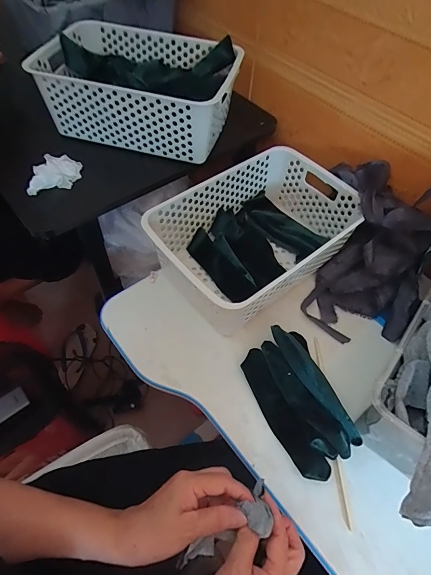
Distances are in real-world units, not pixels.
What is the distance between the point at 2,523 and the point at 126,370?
2.579 feet

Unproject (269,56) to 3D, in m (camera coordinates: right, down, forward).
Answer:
(0.104, -0.447, 0.674)

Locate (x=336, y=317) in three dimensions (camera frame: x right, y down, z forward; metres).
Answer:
(0.190, 0.047, 0.548)

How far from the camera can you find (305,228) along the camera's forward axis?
64.6 cm

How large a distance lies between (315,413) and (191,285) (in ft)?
0.850

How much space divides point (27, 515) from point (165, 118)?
1.735ft

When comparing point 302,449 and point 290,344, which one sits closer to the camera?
point 302,449

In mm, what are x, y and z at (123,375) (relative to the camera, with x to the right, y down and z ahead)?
(-289, 277, 1096)

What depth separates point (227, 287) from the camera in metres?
0.562

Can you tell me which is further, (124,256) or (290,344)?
(124,256)

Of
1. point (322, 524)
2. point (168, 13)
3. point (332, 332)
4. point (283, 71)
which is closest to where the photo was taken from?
point (322, 524)

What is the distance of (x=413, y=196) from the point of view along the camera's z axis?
560 millimetres

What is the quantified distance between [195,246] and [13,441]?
1.792ft

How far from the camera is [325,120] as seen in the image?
651 mm

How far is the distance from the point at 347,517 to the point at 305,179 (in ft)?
1.672

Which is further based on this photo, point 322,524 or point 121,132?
point 121,132

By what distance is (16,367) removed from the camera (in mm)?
817

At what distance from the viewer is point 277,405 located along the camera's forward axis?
44.7 centimetres

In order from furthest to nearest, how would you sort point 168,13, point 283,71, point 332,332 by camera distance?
point 168,13 → point 283,71 → point 332,332

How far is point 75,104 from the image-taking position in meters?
0.572

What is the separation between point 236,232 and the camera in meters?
0.605

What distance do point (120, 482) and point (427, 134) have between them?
69.6cm

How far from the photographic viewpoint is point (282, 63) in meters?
0.668
